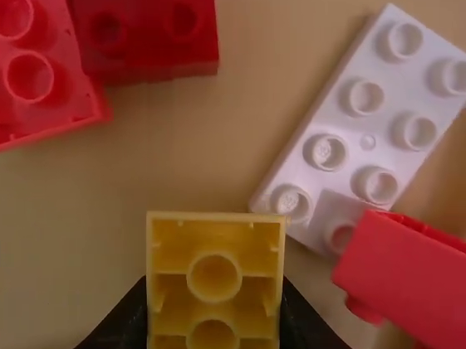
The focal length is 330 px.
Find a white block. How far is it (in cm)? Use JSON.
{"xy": [393, 97], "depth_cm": 8.5}
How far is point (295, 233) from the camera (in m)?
0.090
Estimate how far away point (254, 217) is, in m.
0.076
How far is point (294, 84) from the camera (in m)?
0.093
